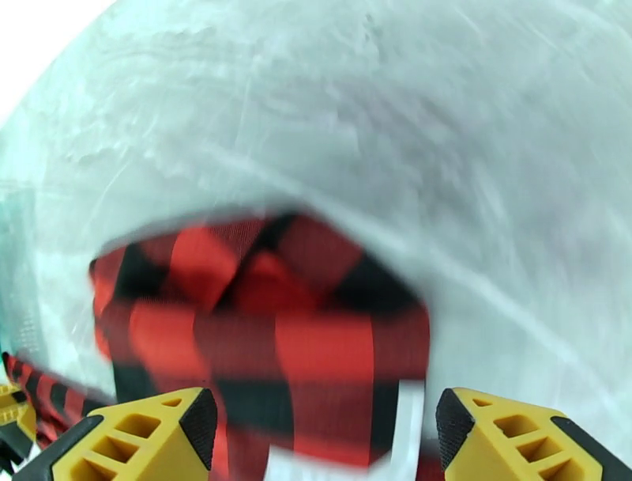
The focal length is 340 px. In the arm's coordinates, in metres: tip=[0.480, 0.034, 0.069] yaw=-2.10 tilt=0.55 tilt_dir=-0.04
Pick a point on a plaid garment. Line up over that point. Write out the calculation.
Plaid garment: at (272, 312)
Where the gripper would land: (357, 366)
Error right in the picture ≈ -0.041 m
Error up in the picture ≈ 0.018 m
Picture right, in the arm's axes = (cos(yaw), sin(yaw)) = (cos(-2.10), sin(-2.10)) = (-0.505, -0.863)
Picture up, in the arm's axes = (-sin(yaw), cos(yaw)) = (0.863, -0.505)
Move = error right × picture right + error up × picture up = -0.041 × (-0.505, -0.863) + 0.018 × (0.863, -0.505) = (0.036, 0.026) m
Goal = tip + move = (0.480, 0.034) + (0.036, 0.026) = (0.516, 0.060) m
Distance to move = √(0.036² + 0.026²) = 0.044 m
Lined up already (within 0.02 m)? 0.044 ≥ 0.02, so no
